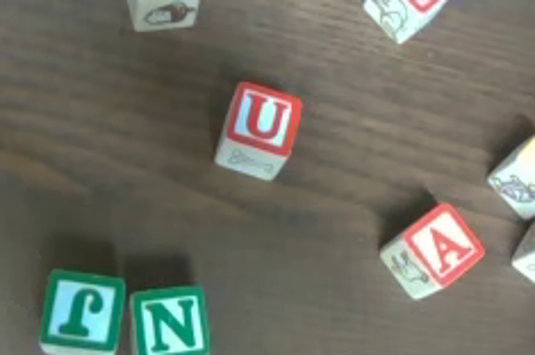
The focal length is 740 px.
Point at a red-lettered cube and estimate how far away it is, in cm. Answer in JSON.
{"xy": [262, 117], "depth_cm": 33.0}
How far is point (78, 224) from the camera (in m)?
0.332
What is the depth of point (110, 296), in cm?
29.5
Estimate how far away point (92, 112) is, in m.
0.347
